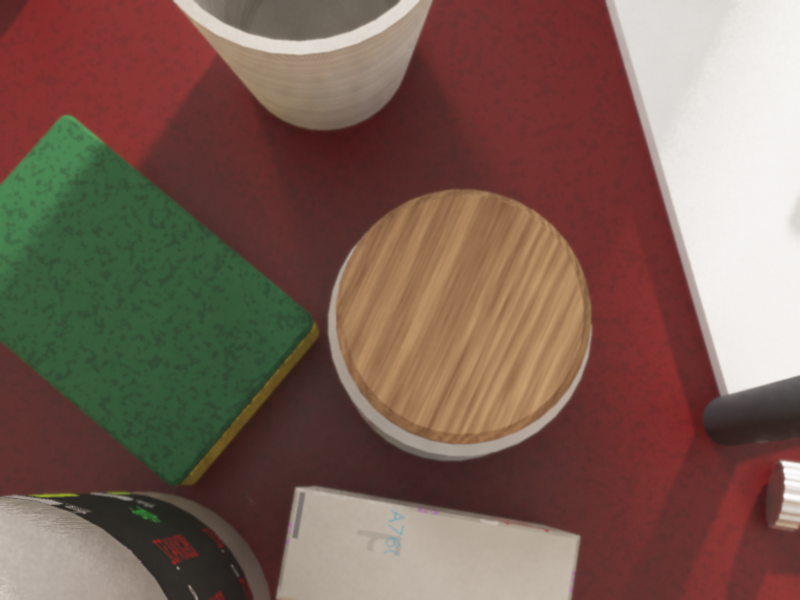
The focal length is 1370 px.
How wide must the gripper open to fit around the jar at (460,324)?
0.063 m
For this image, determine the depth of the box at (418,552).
0.314 m
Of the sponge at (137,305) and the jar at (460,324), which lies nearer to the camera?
The jar
